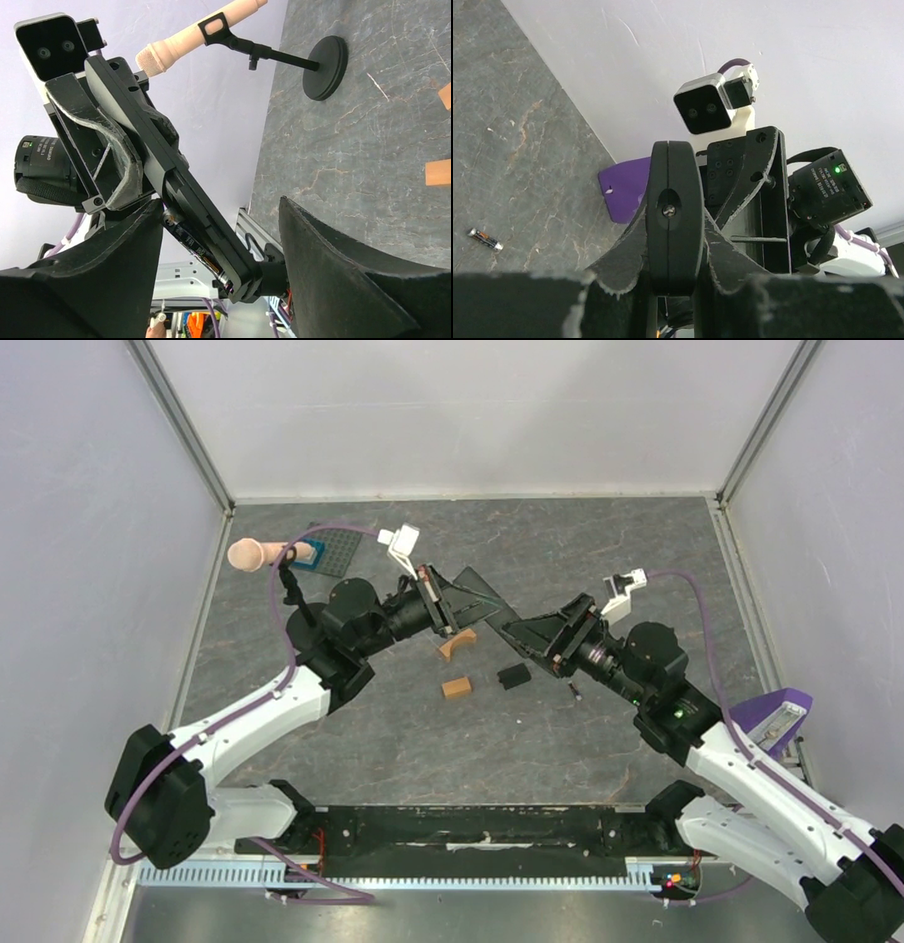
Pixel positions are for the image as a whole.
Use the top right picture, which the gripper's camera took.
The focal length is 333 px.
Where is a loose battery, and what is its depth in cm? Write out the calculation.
Location: (485, 239)
Edges: (468, 230), (502, 249)
Apparent size = √((502 − 468)² + (249 − 230)²) = 39 px
Physical size ≈ 4.3 cm
Distance = focal length × physical size / apparent size = 333 × 4.3 / 39 = 36.7 cm
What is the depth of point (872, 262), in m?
0.459
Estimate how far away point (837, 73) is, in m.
0.633
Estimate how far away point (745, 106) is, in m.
0.277
